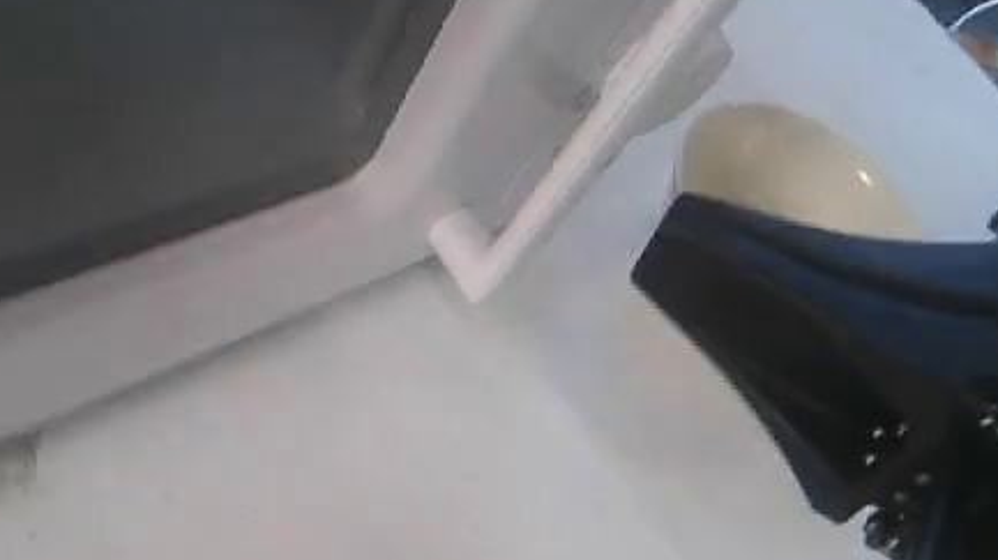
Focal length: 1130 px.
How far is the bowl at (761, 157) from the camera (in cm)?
52.1
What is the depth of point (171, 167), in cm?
32.0
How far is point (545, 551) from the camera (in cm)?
41.9
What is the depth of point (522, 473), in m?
0.436
